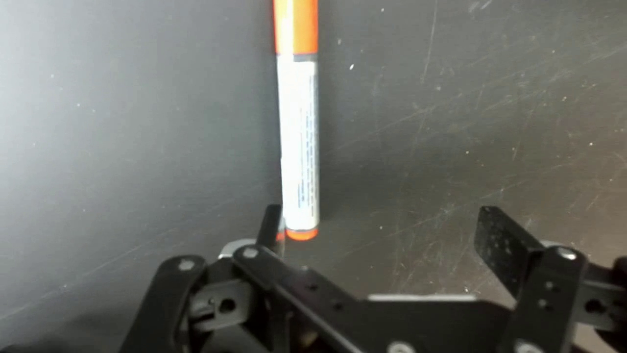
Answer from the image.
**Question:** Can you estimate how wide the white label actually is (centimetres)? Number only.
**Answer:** 1.7

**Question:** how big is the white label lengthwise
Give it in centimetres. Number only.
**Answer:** 8.1

